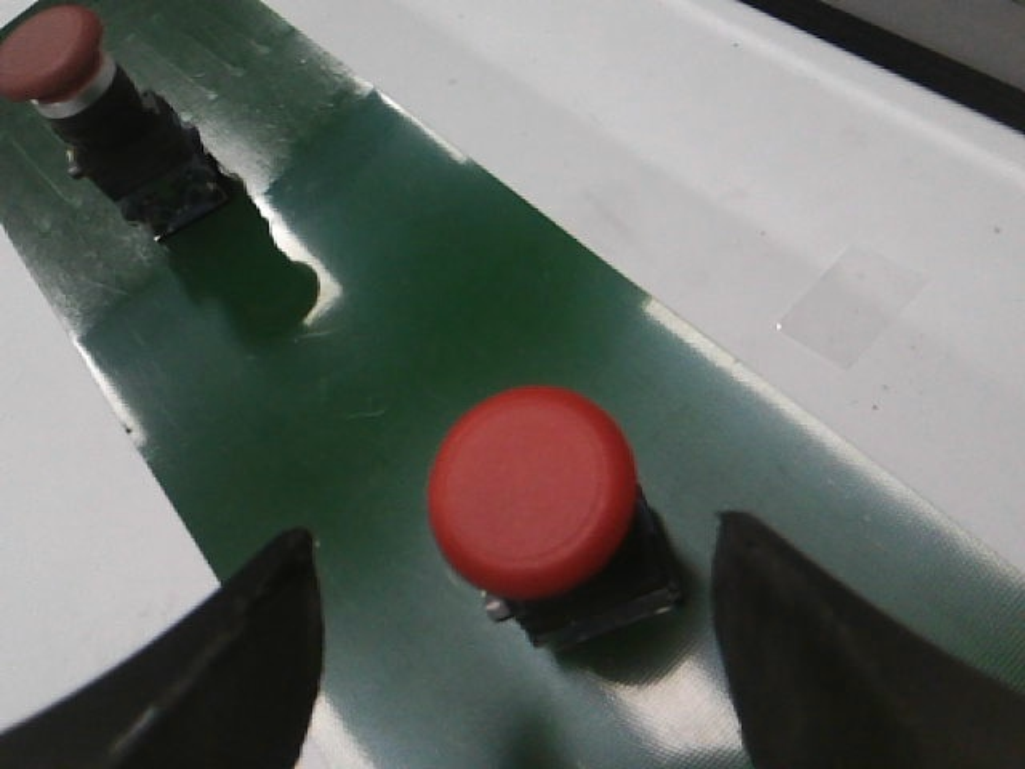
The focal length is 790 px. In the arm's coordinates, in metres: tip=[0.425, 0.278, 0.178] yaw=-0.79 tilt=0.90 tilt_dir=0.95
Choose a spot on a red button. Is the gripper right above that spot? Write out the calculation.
Red button: at (532, 492)
Where the gripper would land: (603, 677)
Error right in the picture ≈ -0.004 m
Error up in the picture ≈ 0.023 m
Picture right, in the arm's axes = (cos(yaw), sin(yaw)) = (cos(-0.79), sin(-0.79)) = (0.704, -0.710)
Picture up, in the arm's axes = (-sin(yaw), cos(yaw)) = (0.710, 0.704)
Move = error right × picture right + error up × picture up = -0.004 × (0.704, -0.710) + 0.023 × (0.710, 0.704) = (0.014, 0.019) m
Goal = tip + move = (0.425, 0.278) + (0.014, 0.019) = (0.439, 0.297) m
Distance to move = √(0.014² + 0.019²) = 0.024 m
Lined up (within 0.02 m)? 0.024 ≥ 0.02, so no
